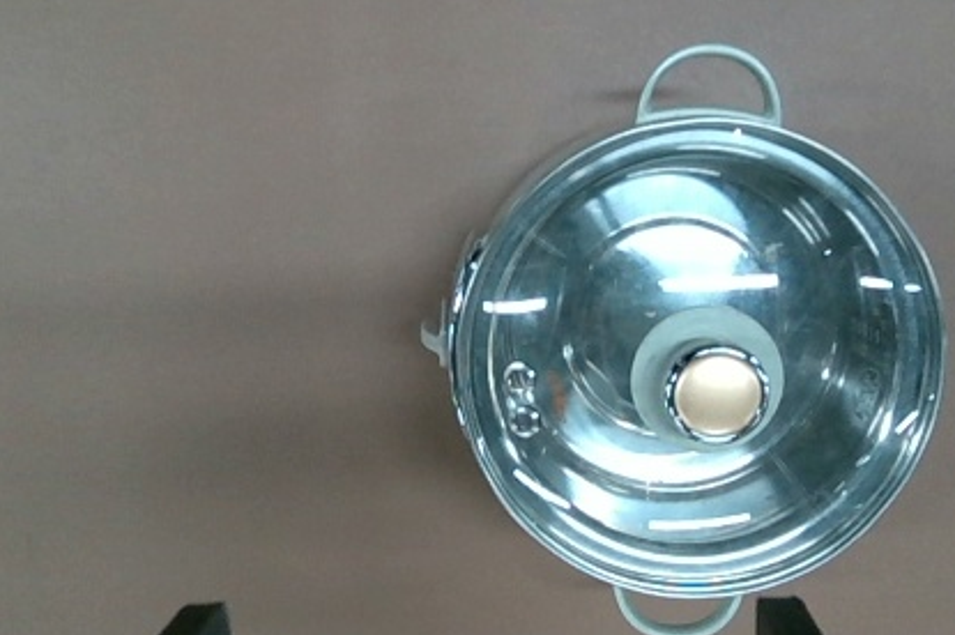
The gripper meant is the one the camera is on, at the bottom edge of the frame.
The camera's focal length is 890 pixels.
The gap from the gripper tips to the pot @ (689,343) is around 24.5 centimetres.
